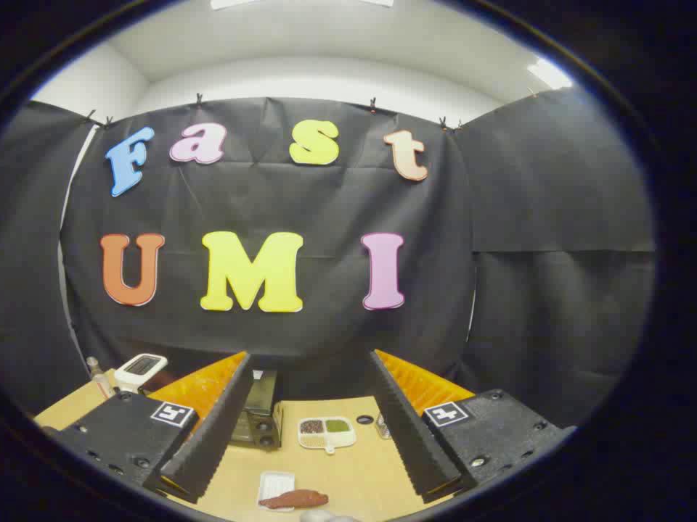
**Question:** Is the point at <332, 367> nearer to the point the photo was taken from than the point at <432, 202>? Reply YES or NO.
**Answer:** YES

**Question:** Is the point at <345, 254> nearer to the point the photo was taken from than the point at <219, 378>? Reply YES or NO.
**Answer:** NO

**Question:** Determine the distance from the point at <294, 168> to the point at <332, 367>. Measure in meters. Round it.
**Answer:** 0.84m

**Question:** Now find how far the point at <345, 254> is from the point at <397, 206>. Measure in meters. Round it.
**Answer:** Straight line: 0.30m.

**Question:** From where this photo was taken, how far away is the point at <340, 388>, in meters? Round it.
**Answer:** That's 0.76m.

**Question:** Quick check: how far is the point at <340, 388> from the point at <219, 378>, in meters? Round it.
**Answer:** Estimated: 0.83m.

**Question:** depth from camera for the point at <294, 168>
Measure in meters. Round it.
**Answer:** Somewhere near 0.78m.

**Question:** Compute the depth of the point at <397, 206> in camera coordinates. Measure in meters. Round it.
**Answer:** Maybe 0.86m.

